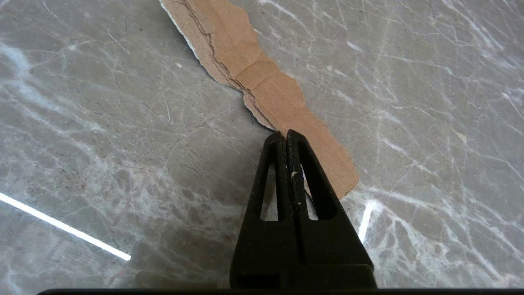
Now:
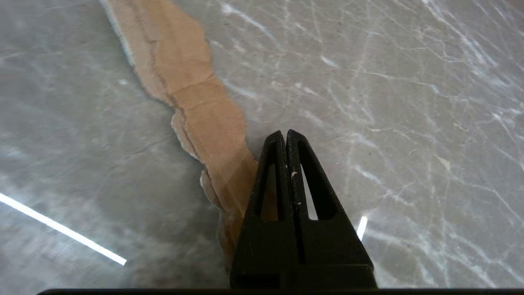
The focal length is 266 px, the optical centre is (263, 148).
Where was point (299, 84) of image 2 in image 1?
[329, 67]
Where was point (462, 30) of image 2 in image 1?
[471, 16]
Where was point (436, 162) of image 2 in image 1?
[454, 136]
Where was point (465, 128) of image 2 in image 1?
[478, 106]
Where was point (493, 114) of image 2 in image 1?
[502, 94]
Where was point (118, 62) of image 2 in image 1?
[173, 47]
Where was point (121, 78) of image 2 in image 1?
[177, 62]
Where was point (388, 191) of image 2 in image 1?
[414, 161]
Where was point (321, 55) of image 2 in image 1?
[347, 41]
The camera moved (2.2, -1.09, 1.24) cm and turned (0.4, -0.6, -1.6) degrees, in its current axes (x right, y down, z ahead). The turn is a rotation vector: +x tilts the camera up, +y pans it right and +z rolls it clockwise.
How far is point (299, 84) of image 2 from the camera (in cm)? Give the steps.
Same point in image 1: (329, 67)
Lens distortion: small
Without the rotation = (329, 67) rotated by (-0.4, 0.6, 1.6) degrees = (334, 71)
Shift in x = 334 - 299 = 35 px
Pixels from centre = 334 - 263 = 71 px
Depth = (focal length * move right - pixels from centre * move ahead) / shift = (266 * 2.2 - 71 * 1.24) / 35 = (585.2 - 88.04) / 35 = 497.16 / 35 = 14.2 cm
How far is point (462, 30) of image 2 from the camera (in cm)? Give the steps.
Same point in image 1: (471, 16)
Lens distortion: small
Without the rotation = (471, 16) rotated by (-0.4, 0.6, 1.6) degrees = (478, 23)
Shift in x = 478 - 462 = 16 px
Pixels from centre = 478 - 263 = 215 px
Depth = (focal length * move right - pixels from centre * move ahead) / shift = (266 * 2.2 - 215 * 1.24) / 16 = (585.2 - 266.6) / 16 = 318.6 / 16 = 19.9 cm
